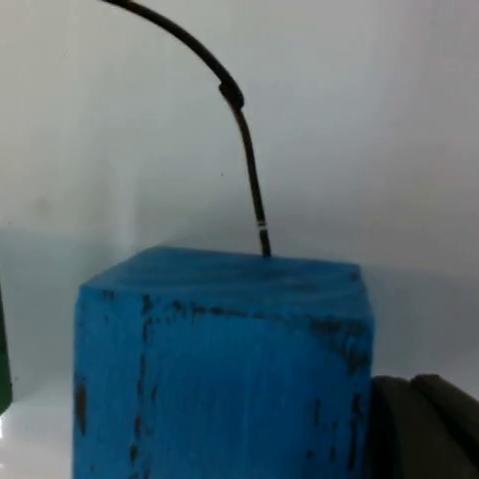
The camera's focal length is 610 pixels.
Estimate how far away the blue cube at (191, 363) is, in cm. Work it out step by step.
Physical size ≈ 4.9 cm
Opposite edges: (74, 363), (371, 363)
Size in the image = 371 − 74 = 297 px
Distance from the camera = focal length × physical size / size in the image = 610 × 4.9 / 297 = 10.1 cm
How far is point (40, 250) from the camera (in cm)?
15.8
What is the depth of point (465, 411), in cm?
10.1
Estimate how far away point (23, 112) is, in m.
0.15
